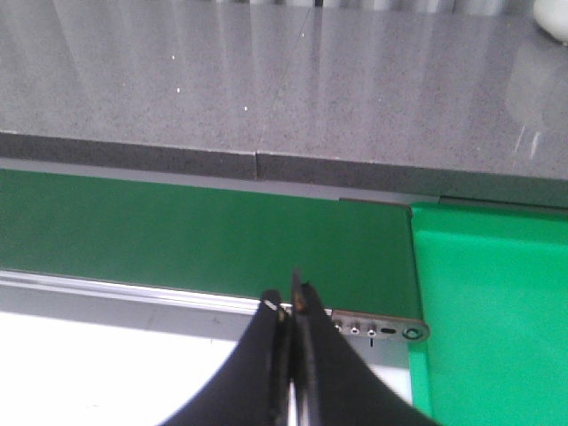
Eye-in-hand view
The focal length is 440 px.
Need depth of the spot at pixel 71,124 from the camera. Answer in a sentence.

In this image, the depth of the spot at pixel 71,124 is roughly 56.4 centimeters.

Could you tell me how far apart the spot at pixel 40,395 and the spot at pixel 71,124 really are? Answer in a sentence.

Between the spot at pixel 40,395 and the spot at pixel 71,124, the distance is 32.7 centimeters.

Can you tell how far the spot at pixel 168,402 is from the camera? Answer in a sentence.

The spot at pixel 168,402 appears at a camera distance of 38.5 centimeters.

At what distance from the camera does the spot at pixel 183,211 appear? Answer in a sentence.

The spot at pixel 183,211 has a depth from the camera of 46.8 centimeters.

Of the two, the spot at pixel 539,47 and the spot at pixel 222,267, which is closest to the camera? Answer in a sentence.

In the comparison between the spot at pixel 539,47 and the spot at pixel 222,267, the closer to the camera is the spot at pixel 222,267.

